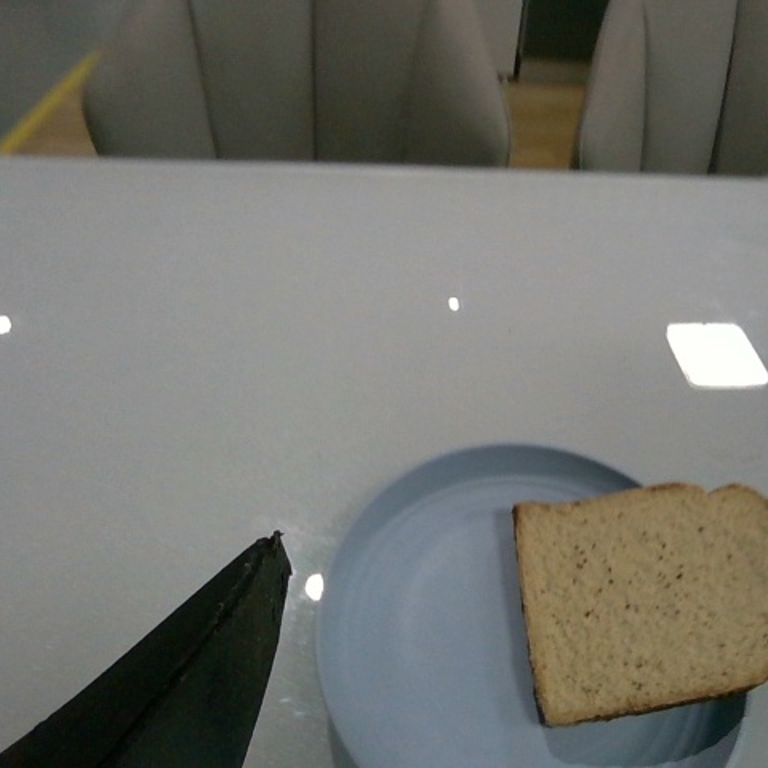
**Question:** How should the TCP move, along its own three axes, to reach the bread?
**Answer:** That's 0.079 metres to the right, 0.156 metres down and 0.126 metres forward.

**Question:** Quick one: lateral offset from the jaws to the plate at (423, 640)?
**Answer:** Looks like 0.031 metres to the left.

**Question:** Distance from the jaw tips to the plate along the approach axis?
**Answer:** 0.124 metres in the pointing direction.

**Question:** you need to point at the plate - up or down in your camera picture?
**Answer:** Down, in its own frame.

